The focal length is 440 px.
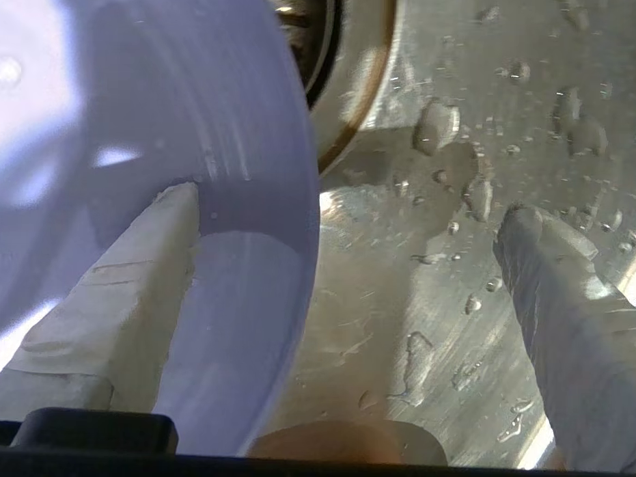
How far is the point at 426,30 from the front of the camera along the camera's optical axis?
141 millimetres

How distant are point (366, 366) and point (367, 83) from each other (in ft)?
0.360

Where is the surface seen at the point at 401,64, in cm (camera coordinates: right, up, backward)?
(2.7, 5.6, -14.3)

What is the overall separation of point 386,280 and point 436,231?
0.027 metres

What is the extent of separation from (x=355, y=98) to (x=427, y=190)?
45mm

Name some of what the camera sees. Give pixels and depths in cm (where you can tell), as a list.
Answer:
- sink floor (435,127): 15.6 cm
- plate (73,127)

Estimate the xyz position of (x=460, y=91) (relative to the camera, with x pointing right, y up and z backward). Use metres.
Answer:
(0.050, 0.051, -0.154)

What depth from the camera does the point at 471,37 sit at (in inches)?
5.76

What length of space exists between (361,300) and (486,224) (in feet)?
0.192

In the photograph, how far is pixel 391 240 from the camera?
0.166m

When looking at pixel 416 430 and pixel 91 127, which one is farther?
pixel 416 430

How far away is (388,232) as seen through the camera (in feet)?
0.541

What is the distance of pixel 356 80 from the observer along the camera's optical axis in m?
0.141

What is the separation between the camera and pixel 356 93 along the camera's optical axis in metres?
0.142

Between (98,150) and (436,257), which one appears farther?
(436,257)

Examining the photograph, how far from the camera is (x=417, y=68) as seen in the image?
145mm

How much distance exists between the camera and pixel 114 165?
128mm
